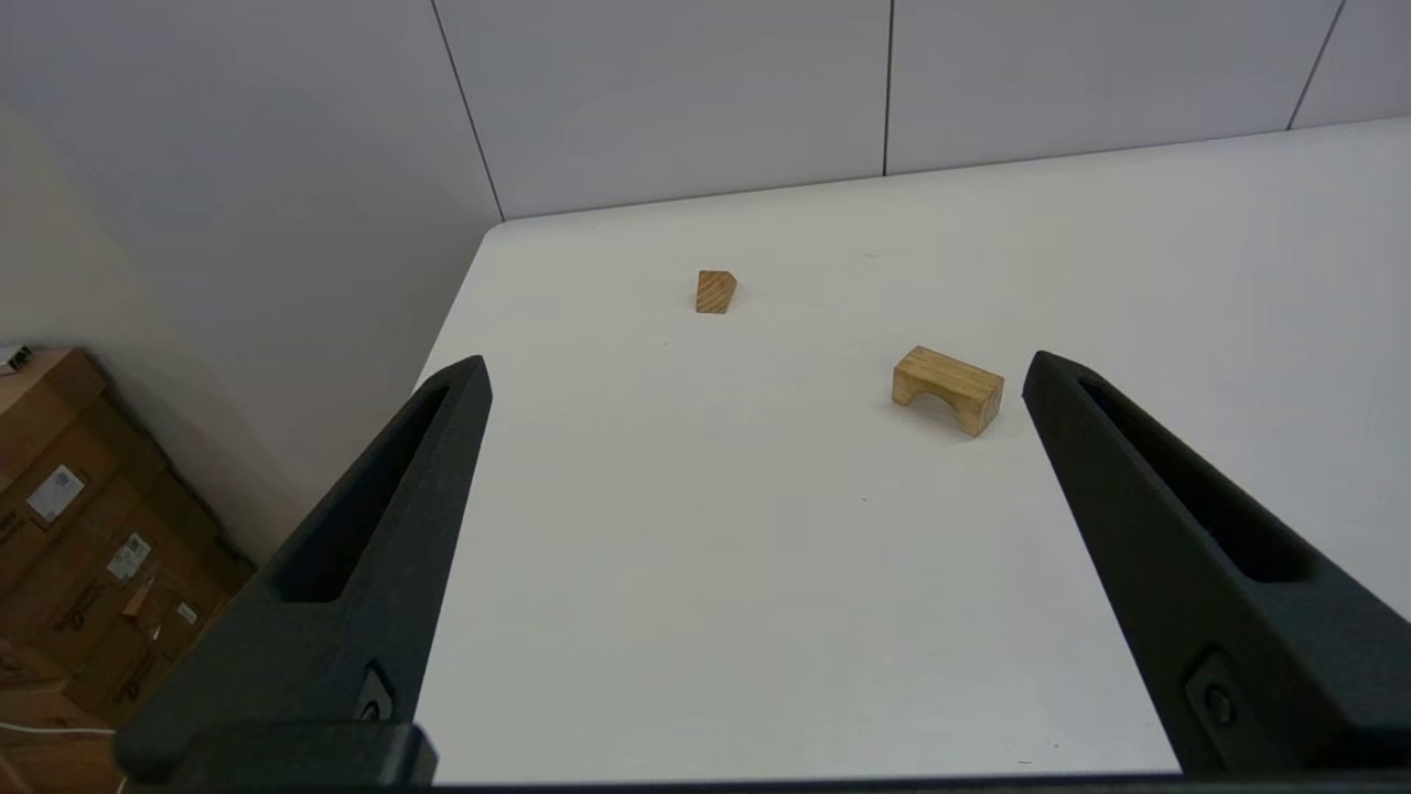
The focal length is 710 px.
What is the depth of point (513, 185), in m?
0.724
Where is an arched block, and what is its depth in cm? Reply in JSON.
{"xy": [948, 389], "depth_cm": 43.3}
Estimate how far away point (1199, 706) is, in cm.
8.0
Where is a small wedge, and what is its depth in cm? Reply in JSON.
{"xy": [714, 290], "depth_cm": 57.3}
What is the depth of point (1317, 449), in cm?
40.6
